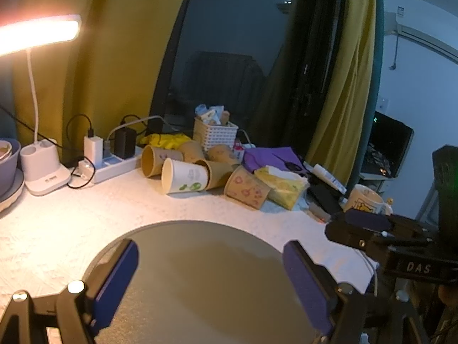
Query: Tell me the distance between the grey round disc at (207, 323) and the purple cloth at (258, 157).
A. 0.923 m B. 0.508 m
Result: B
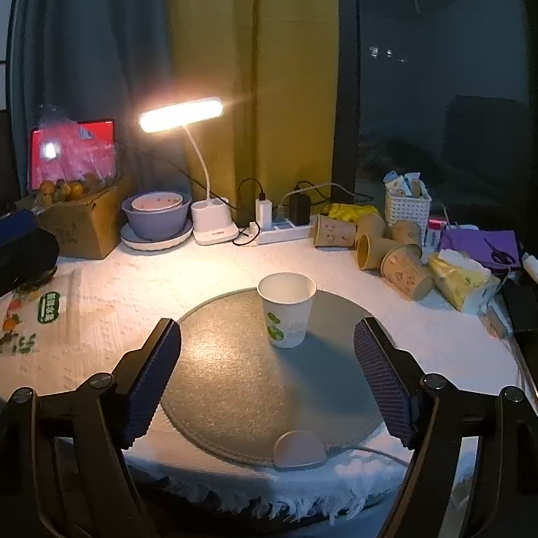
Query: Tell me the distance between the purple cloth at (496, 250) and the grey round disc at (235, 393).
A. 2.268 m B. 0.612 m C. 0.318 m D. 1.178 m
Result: B
